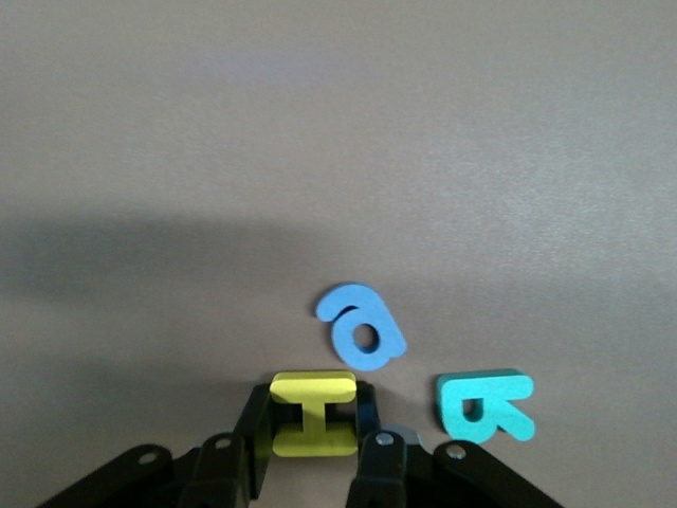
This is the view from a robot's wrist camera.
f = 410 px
Q1. Is the blue letter seen at (351,306) small enough across to fit a 3.7 cm opening? True or false?
A1. True

Q2. What's the camera depth reading for the blue letter seen at (351,306) (cm)? Round it.
A2. 16 cm

Q3. Give the true size of the blue letter seen at (351,306) along its longest axis. Give it in cm. Round it.
A3. 4 cm

